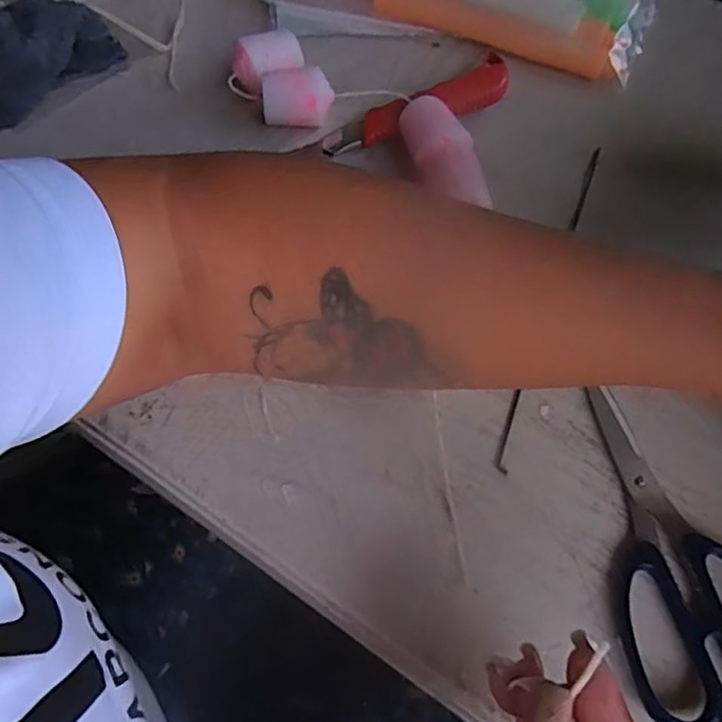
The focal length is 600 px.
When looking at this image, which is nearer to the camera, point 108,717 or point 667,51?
point 108,717

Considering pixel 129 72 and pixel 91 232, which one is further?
pixel 129 72

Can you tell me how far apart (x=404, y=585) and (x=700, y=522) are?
15.4 cm

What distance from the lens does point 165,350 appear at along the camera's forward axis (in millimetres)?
223

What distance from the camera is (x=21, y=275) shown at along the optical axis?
0.17m

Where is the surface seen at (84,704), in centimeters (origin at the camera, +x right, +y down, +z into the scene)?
(-9.0, 11.2, 19.6)

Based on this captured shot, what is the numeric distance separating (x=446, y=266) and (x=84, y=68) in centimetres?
37.2

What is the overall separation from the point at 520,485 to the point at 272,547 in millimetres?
128

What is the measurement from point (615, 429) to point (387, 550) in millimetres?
139

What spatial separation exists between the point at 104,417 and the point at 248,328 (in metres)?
0.15

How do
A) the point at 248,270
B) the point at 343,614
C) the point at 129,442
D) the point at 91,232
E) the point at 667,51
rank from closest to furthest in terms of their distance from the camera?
1. the point at 91,232
2. the point at 248,270
3. the point at 343,614
4. the point at 129,442
5. the point at 667,51

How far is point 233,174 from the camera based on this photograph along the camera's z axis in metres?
0.21

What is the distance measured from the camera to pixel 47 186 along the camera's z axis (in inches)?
7.31

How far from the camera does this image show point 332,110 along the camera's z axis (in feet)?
1.37

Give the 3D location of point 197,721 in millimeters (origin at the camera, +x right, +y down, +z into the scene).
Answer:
(-101, 224, 374)

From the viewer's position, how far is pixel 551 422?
1.065 ft

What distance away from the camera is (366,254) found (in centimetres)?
20.6

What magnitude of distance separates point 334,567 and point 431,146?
0.26 meters

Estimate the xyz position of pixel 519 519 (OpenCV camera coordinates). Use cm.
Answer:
(7.8, 7.8, 29.7)

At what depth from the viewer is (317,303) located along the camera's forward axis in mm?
209

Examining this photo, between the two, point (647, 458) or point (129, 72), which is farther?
point (129, 72)

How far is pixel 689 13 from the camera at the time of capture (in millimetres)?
524

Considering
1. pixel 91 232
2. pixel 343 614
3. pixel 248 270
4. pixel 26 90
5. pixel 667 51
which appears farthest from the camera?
pixel 667 51
